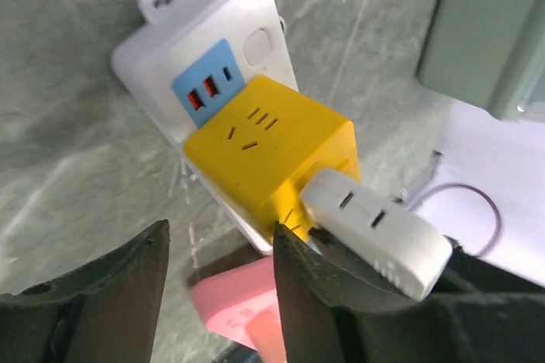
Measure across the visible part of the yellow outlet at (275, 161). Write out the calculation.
True span: about 5.6 cm
Opposite edges: (234, 202), (329, 108)
Span in pixels = sqrt((329 - 234)^2 + (202 - 108)^2) = 134 px
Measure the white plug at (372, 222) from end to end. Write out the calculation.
True span: about 5.4 cm
Opposite edges: (314, 176), (439, 276)
Span in pixels = sqrt((439 - 314)^2 + (276 - 176)^2) = 160 px
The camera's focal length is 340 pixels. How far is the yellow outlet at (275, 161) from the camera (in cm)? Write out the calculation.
Depth = focal length * true span / span in pixels = 340 * 5.6 / 134 = 14.2 cm
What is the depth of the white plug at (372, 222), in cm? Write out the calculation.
Depth = focal length * true span / span in pixels = 340 * 5.4 / 160 = 11.5 cm
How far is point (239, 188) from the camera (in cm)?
13.8
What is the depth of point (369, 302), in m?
0.066
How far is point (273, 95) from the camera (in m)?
0.155
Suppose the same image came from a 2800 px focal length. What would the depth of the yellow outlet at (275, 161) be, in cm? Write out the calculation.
Depth = focal length * true span / span in pixels = 2800 * 5.6 / 134 = 117.0 cm
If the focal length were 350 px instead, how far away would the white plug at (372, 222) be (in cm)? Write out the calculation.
Depth = focal length * true span / span in pixels = 350 * 5.4 / 160 = 11.8 cm
